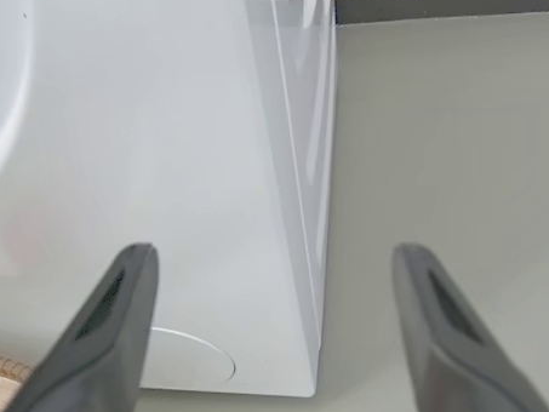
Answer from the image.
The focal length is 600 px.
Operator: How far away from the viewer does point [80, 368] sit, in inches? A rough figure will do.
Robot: Around 3 inches
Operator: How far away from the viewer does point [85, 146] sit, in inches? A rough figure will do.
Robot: Around 11 inches
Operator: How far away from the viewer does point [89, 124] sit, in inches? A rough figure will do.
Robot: Around 11 inches
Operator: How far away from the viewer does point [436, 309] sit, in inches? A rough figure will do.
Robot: Around 4 inches
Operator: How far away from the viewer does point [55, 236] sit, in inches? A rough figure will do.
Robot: Around 13 inches
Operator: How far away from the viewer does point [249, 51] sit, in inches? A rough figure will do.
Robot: Around 9 inches
